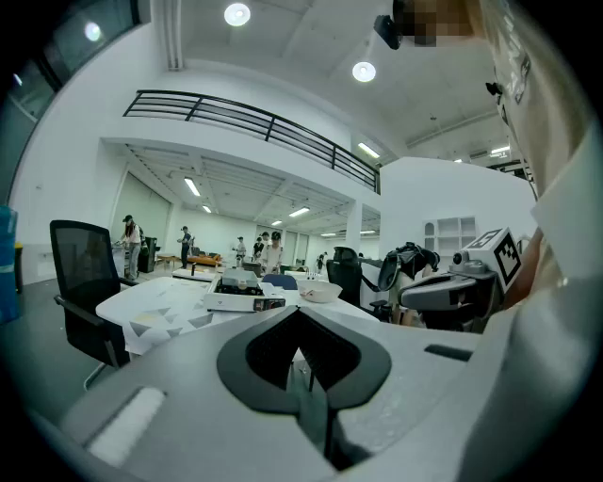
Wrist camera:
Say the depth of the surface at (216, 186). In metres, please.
Approximately 3.660 metres.
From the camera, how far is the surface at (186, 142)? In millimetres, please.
Approximately 1541 millimetres.
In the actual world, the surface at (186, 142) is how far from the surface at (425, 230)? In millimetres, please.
Approximately 4314 millimetres.
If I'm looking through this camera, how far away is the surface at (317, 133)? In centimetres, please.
Approximately 290.3 centimetres.
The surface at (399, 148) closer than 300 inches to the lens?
Yes.
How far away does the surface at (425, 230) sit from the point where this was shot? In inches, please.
Approximately 85.5 inches.
